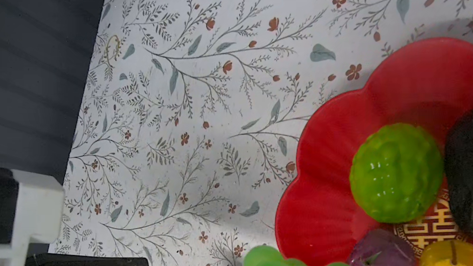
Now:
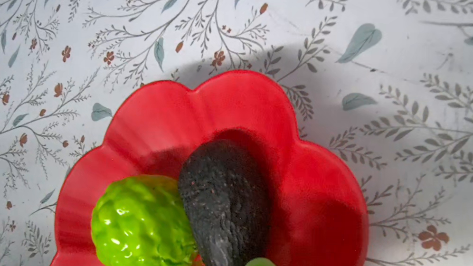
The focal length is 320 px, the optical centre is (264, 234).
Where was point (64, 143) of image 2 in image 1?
[275, 77]
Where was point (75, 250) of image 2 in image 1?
[310, 179]
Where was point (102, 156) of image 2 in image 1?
[356, 98]
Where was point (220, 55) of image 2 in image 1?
out of view
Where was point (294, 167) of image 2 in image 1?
out of view
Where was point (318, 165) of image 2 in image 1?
out of view
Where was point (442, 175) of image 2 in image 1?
out of view
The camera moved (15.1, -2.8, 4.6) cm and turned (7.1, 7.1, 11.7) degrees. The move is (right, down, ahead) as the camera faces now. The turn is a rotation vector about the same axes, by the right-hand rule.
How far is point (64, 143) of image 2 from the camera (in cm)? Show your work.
Match in image 1: (275, 77)
Lens distortion: small, but non-square pixels can throw off triangulation
Estimated depth ≈ 34.5 cm
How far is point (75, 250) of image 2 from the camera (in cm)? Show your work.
Match in image 1: (310, 179)
Lens distortion: small
Corrected for the turn = (310, 179) rotated by (-7.1, -7.1, -11.7) degrees = (262, 215)
Parallax in x = 262 - 75 = 187 px
Pixels from centre = 262 - 264 = -2 px
Depth = (focal length · move right - pixels from centre · move ahead) / parallax = (320 · 15.1 - (-2) · 4.6) / 187 = (4832 - (-9.2)) / 187 = 4841.2 / 187 = 25.9 cm
